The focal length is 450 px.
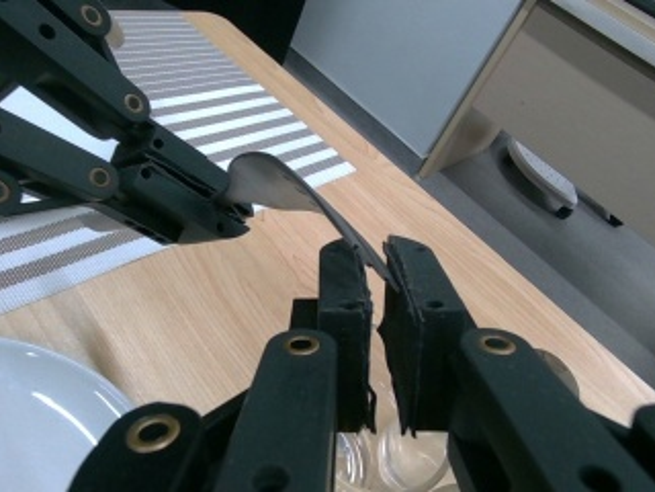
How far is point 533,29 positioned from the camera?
1241mm

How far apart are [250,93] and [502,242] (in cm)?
129.9

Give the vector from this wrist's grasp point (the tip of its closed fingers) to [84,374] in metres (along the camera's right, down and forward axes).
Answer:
(-0.120, 0.052, 0.090)

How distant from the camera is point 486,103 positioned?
4.628 ft

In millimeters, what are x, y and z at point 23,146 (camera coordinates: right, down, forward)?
(-66, -22, 97)

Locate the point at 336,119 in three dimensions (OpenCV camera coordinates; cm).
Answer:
(1.0, -13.8, 48.8)

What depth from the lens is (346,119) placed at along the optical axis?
1671 millimetres

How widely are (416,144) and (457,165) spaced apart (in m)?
0.297

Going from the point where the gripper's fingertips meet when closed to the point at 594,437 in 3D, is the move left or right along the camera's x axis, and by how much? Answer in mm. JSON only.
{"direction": "right", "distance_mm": 20}

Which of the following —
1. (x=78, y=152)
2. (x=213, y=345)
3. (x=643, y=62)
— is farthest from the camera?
(x=643, y=62)

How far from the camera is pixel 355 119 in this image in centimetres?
167.7

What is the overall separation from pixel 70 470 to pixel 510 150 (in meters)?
1.986

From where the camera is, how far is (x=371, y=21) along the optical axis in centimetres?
152.3

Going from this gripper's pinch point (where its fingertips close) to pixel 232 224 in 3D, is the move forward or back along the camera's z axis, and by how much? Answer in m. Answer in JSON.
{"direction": "forward", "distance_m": 0.033}

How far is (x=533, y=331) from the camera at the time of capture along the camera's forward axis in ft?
1.219

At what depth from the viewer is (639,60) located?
3.611 feet

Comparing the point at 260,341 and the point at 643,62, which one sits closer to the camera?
the point at 260,341

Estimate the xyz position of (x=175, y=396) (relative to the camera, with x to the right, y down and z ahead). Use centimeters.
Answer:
(-8.0, 7.9, 23.4)

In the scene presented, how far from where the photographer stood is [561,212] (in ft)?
5.945

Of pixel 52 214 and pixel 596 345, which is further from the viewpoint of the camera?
pixel 596 345

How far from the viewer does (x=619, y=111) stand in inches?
46.12

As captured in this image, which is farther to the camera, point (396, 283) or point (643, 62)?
point (643, 62)

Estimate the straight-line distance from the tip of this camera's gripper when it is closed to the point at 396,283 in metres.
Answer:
0.024

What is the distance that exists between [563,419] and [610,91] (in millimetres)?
1400

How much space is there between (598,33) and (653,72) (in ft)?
0.554

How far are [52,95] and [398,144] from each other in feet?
5.232

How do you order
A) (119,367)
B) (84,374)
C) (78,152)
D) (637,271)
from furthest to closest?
(637,271) → (119,367) → (84,374) → (78,152)
